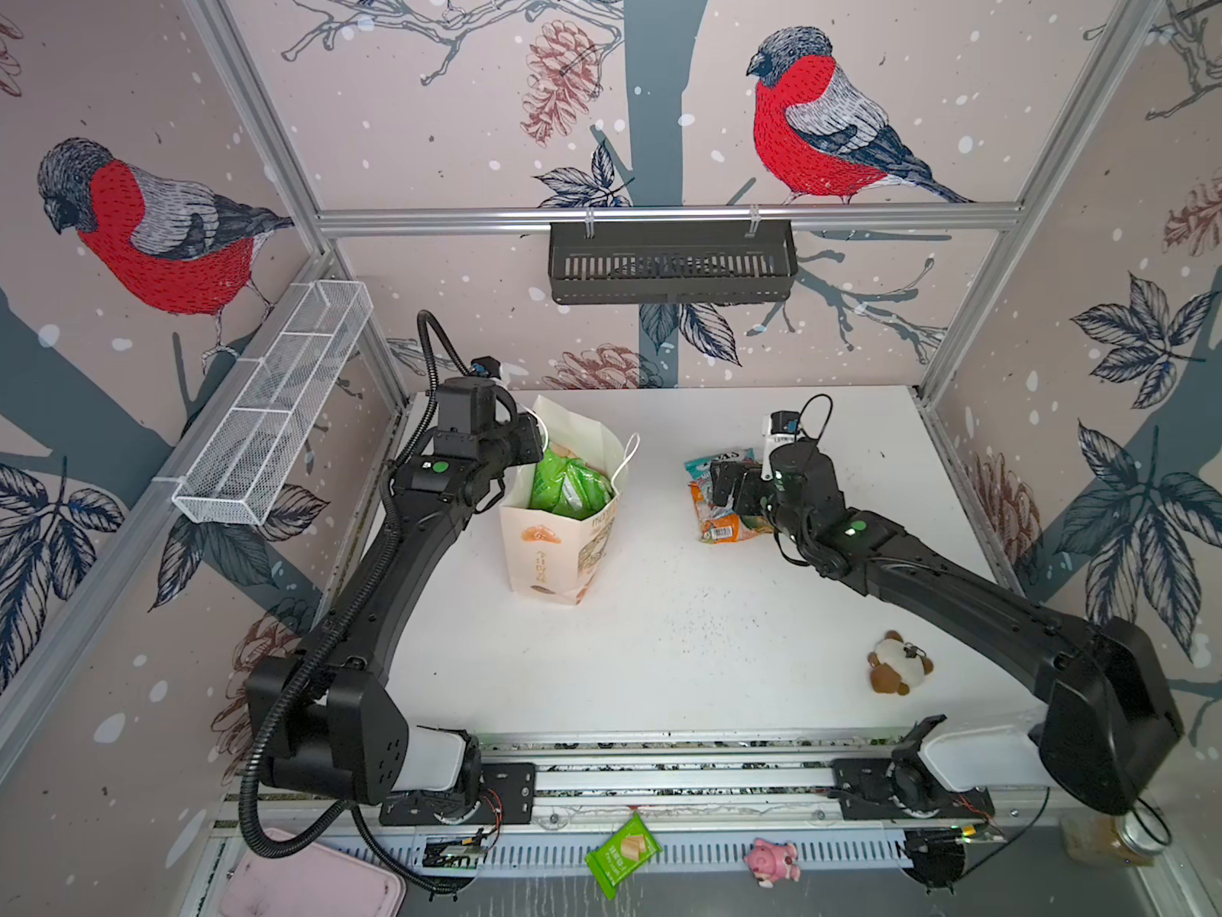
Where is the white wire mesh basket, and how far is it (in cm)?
(330, 315), 93.4 cm
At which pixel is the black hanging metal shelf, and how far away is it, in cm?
(635, 266), 107.0 cm
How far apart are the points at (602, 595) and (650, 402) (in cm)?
47.9
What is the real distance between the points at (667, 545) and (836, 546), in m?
0.432
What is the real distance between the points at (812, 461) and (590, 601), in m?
0.491
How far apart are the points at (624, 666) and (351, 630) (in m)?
0.513
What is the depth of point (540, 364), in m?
1.216
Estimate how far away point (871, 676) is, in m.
0.827
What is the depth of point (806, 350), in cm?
119.7
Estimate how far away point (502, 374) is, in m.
0.737
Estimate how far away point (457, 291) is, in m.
1.079
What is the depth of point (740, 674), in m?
0.851
